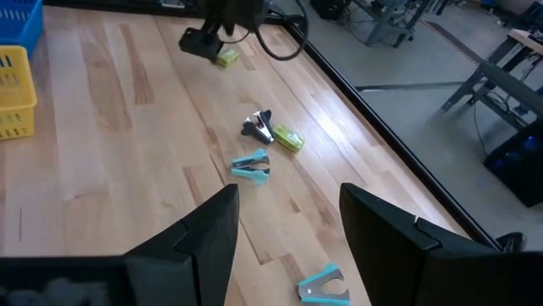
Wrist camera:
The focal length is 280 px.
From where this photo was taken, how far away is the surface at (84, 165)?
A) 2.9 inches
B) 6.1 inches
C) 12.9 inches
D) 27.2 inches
C)
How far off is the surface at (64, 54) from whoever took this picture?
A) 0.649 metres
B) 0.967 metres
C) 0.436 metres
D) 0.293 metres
C)
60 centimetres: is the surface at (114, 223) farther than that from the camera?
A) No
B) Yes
A)
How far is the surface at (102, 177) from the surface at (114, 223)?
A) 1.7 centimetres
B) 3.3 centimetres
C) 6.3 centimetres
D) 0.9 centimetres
C)
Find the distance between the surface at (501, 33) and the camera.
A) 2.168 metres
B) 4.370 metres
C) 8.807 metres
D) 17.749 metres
B)
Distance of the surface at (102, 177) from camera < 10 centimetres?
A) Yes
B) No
B)
